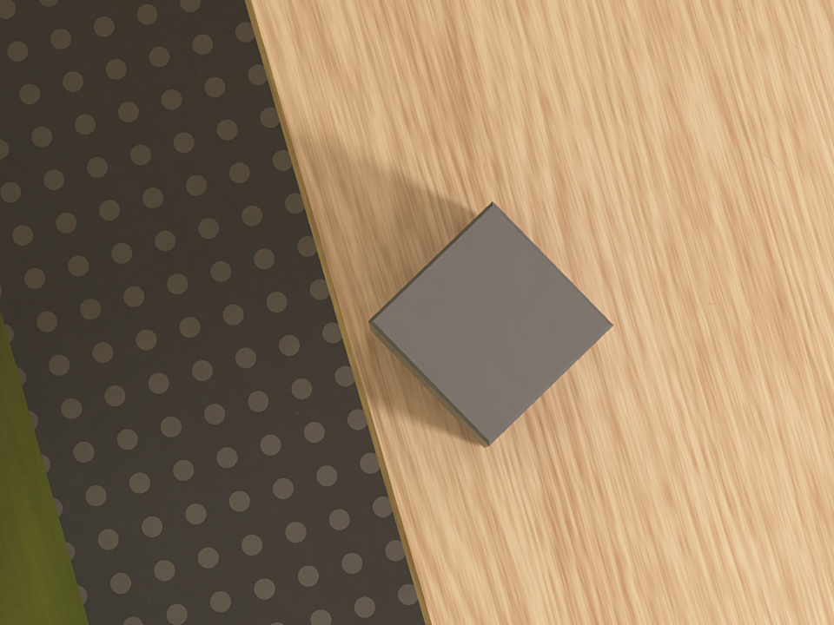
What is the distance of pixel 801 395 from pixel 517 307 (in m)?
0.107

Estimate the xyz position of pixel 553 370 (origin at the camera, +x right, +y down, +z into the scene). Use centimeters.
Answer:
(4.0, 1.7, 72.0)

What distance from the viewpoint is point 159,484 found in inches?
58.49

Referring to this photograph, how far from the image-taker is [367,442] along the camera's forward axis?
1.487 metres

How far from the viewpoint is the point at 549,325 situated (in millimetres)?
721

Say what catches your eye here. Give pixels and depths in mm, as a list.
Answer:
- block [489, 325]: 721 mm

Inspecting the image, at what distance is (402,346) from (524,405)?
40mm

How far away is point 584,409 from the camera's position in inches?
30.34

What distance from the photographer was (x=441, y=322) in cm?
72.1

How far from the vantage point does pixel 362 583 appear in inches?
58.34

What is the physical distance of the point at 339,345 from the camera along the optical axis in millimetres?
1491

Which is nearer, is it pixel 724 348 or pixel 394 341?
pixel 394 341

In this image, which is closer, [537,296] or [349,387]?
[537,296]

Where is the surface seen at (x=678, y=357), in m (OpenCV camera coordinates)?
(0.082, 0.014, 0.772)

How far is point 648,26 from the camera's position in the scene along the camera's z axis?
2.554 ft

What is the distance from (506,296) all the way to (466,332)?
1.6cm

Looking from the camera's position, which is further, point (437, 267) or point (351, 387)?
point (351, 387)

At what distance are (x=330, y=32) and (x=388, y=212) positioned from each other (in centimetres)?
6.0
